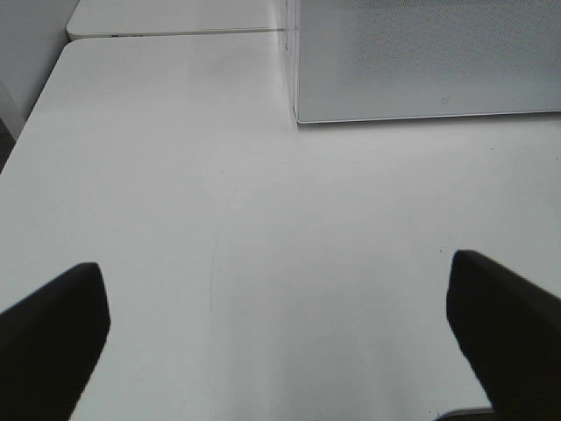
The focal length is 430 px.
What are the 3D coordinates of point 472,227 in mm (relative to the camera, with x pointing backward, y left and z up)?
(-440, -195, -37)

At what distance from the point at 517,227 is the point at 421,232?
9.7cm

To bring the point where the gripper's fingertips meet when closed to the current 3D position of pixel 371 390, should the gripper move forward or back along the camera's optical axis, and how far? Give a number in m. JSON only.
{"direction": "forward", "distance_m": 0.218}

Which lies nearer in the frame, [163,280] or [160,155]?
[163,280]

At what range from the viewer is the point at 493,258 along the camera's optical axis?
416 mm

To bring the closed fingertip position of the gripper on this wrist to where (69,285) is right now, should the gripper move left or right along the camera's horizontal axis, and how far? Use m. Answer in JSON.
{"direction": "left", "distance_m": 0.049}

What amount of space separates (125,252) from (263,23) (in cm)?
47.9

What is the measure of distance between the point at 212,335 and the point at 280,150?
0.240 metres

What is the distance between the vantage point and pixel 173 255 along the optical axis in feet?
1.401

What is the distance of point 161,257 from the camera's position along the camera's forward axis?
1.396ft

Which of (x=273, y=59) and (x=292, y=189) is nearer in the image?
(x=292, y=189)

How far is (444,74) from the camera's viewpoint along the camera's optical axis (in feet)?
1.640

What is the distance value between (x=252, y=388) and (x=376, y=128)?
1.127 ft

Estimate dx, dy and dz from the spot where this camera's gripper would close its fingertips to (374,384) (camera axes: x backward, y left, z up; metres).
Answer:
(-0.221, -0.075, -0.120)

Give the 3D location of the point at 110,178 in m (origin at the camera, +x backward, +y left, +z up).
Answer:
(-0.501, 0.194, 0.015)

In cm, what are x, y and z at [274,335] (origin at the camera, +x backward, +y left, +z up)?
(-37.0, 0.3, -12.3)

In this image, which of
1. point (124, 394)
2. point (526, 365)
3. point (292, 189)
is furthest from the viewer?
point (292, 189)

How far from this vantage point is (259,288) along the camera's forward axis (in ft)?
1.313

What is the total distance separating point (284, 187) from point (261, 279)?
0.393 feet

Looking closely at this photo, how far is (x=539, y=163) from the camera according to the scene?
498 millimetres

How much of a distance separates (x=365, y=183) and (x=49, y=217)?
1.129 ft

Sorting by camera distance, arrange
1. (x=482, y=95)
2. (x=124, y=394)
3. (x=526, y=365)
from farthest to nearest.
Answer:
(x=482, y=95) > (x=124, y=394) > (x=526, y=365)

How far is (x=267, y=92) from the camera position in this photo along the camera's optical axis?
607 mm

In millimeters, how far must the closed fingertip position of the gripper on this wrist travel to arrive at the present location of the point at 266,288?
286

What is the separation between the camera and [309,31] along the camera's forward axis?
17.57 inches

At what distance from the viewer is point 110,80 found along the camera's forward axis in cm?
63.7

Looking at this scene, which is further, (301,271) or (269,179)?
(269,179)
